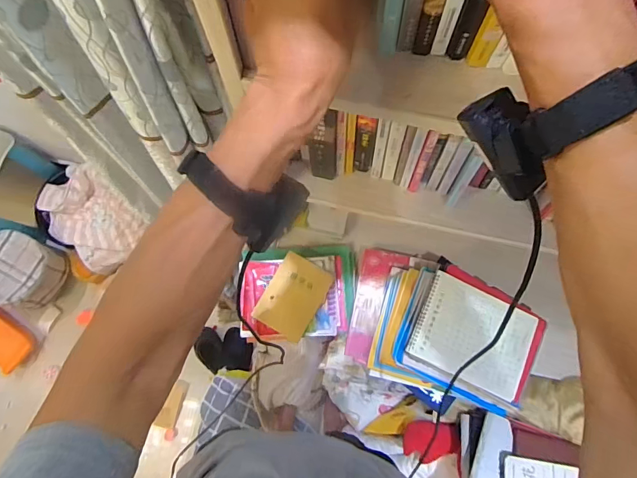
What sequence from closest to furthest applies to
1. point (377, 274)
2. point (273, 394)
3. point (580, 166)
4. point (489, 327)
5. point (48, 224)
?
point (580, 166) < point (489, 327) < point (377, 274) < point (273, 394) < point (48, 224)

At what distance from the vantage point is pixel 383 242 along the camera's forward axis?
110.0 centimetres

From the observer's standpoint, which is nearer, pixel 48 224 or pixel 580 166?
pixel 580 166

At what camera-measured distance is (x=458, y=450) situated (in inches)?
41.43

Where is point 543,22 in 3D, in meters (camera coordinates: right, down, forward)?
(0.114, -0.109, 0.212)

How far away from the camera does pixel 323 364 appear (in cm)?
130.5

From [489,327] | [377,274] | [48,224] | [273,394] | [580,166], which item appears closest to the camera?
[580,166]

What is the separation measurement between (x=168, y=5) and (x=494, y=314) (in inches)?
32.44

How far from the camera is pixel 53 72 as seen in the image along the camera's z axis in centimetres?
54.4

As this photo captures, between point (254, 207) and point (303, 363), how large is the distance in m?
1.034

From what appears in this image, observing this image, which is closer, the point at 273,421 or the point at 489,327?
the point at 489,327

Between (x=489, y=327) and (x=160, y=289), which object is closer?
(x=160, y=289)

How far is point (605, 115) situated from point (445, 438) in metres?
1.071

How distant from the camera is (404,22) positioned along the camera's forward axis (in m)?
0.379

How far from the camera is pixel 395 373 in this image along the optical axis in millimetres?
957

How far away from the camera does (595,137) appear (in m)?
0.209

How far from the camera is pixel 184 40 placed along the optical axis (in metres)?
0.485

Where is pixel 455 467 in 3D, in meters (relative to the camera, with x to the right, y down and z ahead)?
(0.344, 0.573, 1.058)

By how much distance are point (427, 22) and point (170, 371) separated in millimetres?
363

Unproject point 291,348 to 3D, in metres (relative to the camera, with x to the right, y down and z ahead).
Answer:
(-0.084, 0.339, 1.312)

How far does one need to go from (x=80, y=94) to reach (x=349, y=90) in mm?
417

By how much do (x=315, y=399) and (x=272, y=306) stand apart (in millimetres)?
621

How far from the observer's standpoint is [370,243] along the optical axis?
109.6 centimetres
